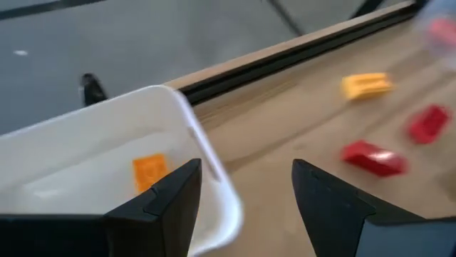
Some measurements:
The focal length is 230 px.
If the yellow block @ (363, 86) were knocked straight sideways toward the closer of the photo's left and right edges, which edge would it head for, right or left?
right
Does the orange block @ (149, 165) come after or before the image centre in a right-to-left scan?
after
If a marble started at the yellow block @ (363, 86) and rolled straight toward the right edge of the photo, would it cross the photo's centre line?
no
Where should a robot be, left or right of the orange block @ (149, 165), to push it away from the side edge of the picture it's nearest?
left
